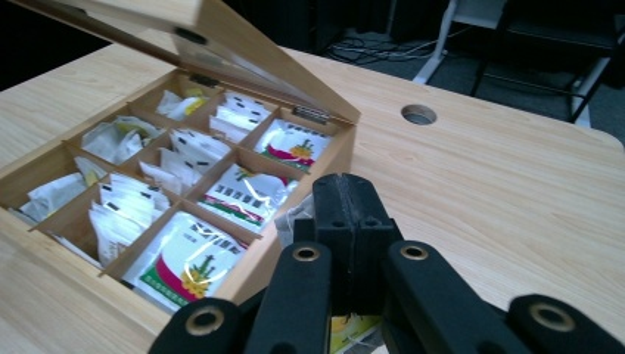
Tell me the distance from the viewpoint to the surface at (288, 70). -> 17.7cm.
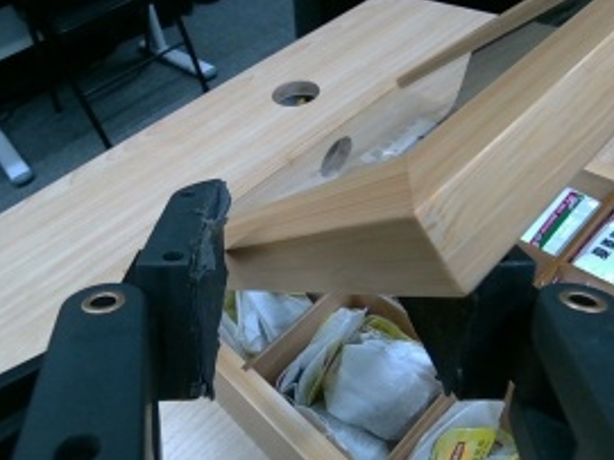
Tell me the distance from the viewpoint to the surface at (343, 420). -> 22.2cm.
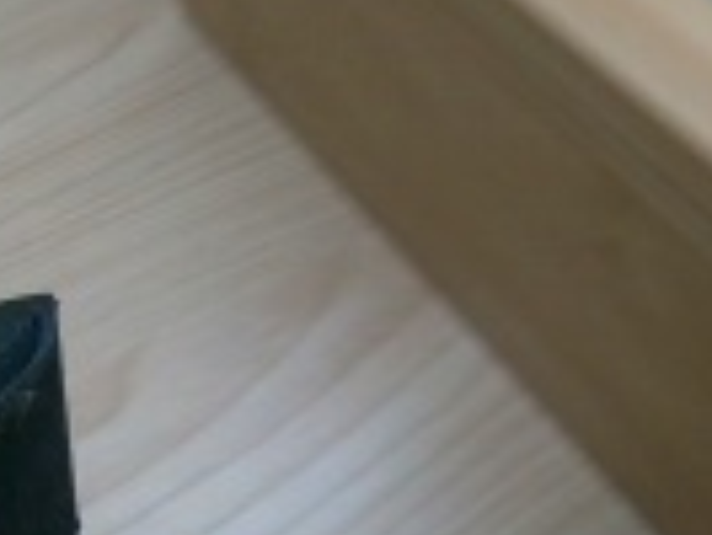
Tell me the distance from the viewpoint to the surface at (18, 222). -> 27.1cm.
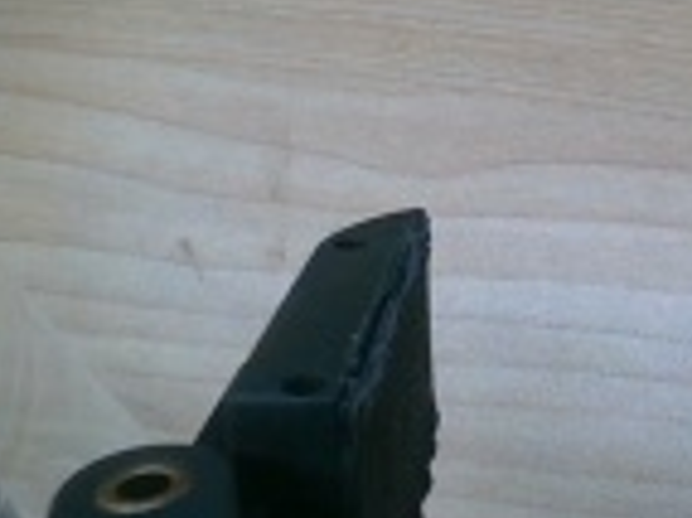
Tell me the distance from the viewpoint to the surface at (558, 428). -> 14.9cm.
